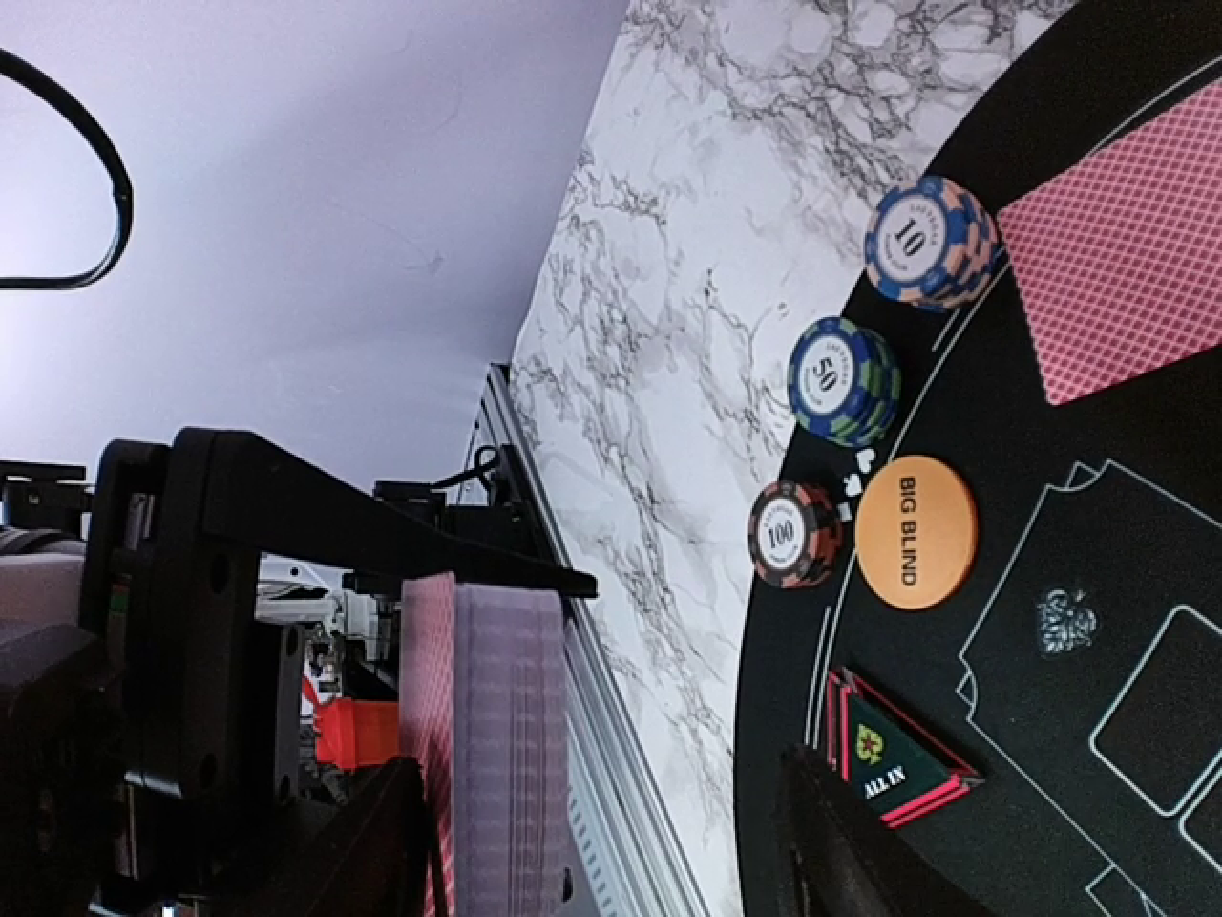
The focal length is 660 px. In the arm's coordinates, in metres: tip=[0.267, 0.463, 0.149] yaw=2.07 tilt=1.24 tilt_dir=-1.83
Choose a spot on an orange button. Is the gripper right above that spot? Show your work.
Orange button: pixel (919, 533)
Spot straight below the gripper: (602, 787)
Gap right in the image ≈ -0.034 m (as if seen from straight overhead; perspective puts the point's pixel right of the landing spot)
Gap up in the image ≈ 0.050 m
Image right, in the arm's axes = (cos(yaw), sin(yaw)) = (cos(2.07), sin(2.07)) = (-0.479, 0.878)
Image up, in the arm's axes = (-sin(yaw), cos(yaw)) = (-0.878, -0.479)
Move = gap right × image right + gap up × image up = -0.034 × (-0.479, 0.878) + 0.050 × (-0.878, -0.479) = (-0.028, -0.054) m
New position = tip + move = (0.267, 0.463) + (-0.028, -0.054) = (0.239, 0.409) m
Distance to move = √((-0.028)² + (-0.054)²) = 0.061 m
Lined up (within 0.02 m)? 0.061 ≥ 0.02, so no
